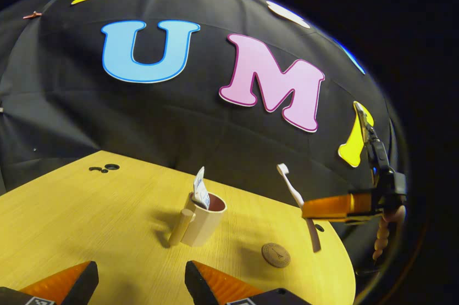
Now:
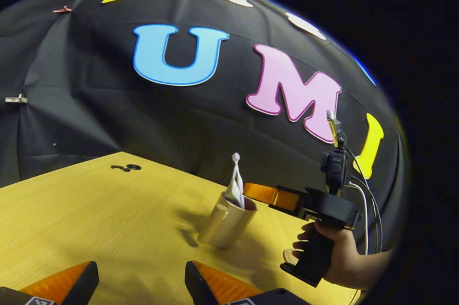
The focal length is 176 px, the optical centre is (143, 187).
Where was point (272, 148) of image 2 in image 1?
[249, 139]
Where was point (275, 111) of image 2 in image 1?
[250, 102]
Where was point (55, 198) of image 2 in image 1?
[38, 208]
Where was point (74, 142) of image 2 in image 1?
[53, 145]
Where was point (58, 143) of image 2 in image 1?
[38, 148]
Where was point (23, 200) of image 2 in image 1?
[10, 213]
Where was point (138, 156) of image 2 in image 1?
[117, 154]
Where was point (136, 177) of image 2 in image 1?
[114, 178]
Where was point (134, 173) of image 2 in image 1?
[112, 173]
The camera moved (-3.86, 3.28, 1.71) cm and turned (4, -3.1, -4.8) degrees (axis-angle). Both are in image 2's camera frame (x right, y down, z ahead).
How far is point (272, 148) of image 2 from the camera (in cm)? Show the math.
In image 1: (249, 139)
Lens distortion: too large to triangulate
Depth by eye ≈ 43.7 cm
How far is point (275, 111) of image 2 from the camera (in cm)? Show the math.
In image 1: (250, 102)
Lens distortion: too large to triangulate
Depth by eye ≈ 37.0 cm
